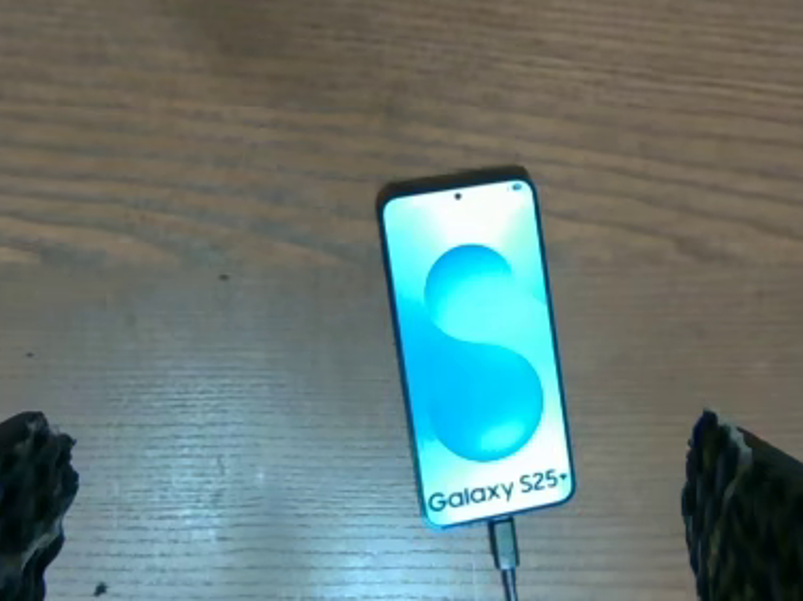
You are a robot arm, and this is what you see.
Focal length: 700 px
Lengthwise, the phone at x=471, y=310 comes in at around 15.9 cm.
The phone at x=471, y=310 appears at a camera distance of 31.9 cm.
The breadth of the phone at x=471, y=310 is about 7.4 cm.
